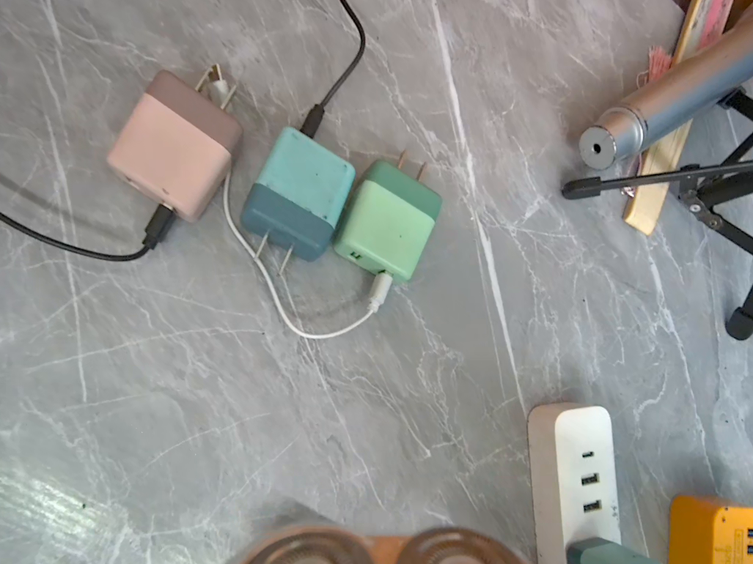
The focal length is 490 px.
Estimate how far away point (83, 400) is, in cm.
21.7
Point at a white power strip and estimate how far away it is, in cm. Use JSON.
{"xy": [568, 428], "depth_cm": 27.5}
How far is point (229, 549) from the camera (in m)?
0.234
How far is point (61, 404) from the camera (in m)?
0.214
